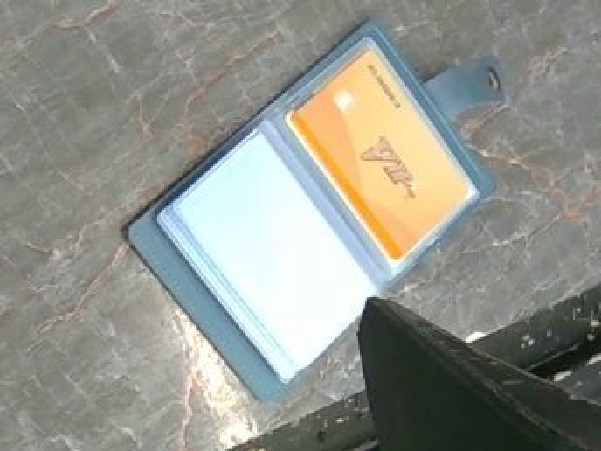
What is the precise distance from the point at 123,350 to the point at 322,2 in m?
0.185

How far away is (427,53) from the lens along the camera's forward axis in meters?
0.388

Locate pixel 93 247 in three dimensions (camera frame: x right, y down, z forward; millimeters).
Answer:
(-89, 9, 314)

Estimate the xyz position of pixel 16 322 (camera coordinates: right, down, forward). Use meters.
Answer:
(-0.118, 0.041, 0.300)

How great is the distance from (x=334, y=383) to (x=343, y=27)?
16.8 cm

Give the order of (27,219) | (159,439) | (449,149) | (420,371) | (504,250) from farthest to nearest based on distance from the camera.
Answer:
(504,250) > (449,149) > (159,439) > (27,219) > (420,371)

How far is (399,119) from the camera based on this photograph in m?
0.370

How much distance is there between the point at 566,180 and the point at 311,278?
0.524ft

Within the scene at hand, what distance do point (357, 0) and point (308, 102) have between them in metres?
0.060

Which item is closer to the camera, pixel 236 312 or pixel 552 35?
pixel 236 312

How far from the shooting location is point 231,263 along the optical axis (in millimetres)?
329

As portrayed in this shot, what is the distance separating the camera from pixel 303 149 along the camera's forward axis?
0.347 metres

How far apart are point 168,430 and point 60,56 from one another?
0.169 meters

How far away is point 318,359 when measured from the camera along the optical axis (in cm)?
36.2

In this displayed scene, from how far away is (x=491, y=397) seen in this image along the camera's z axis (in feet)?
0.331

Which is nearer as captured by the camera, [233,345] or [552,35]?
[233,345]

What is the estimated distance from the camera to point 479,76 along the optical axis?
1.219 feet

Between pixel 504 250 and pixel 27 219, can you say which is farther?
pixel 504 250

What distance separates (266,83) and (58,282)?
130 millimetres

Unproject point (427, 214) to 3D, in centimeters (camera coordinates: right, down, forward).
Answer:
(5.7, -0.5, 37.6)

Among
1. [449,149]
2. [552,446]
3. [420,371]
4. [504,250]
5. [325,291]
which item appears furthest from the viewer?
[504,250]

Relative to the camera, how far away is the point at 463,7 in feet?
1.302

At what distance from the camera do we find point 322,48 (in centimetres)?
36.3
